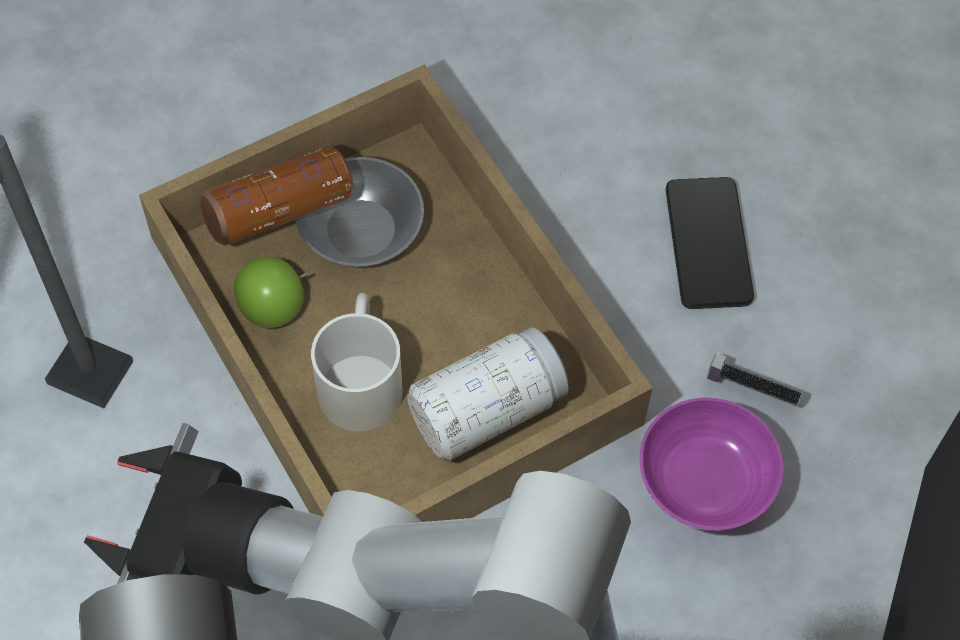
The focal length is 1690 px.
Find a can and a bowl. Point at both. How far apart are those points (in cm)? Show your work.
Can: pixel (276, 195), depth ≈ 152.9 cm
Bowl: pixel (367, 217), depth ≈ 162.0 cm
Gap in the image plane ≈ 7.8 cm
Depth gap = 162.0 − 152.9 = 9.1 cm
Distance = √(gap in the image plane² + depth gap²) = √(7.8² + 9.1²) = 12.0 cm
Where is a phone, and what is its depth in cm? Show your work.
Position in the image: (709, 243)
Edge pixels: (674, 247), (744, 238)
Apparent span = √((744 − 674)² + (247 − 238)²) = 71 px
Physical span ≈ 6.9 cm
Depth = focal length × physical span ÷ apparent span = 1690 × 6.9 ÷ 71 = 164.2 cm
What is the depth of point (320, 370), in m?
1.515
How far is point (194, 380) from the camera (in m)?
1.542
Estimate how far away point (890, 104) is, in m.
1.701
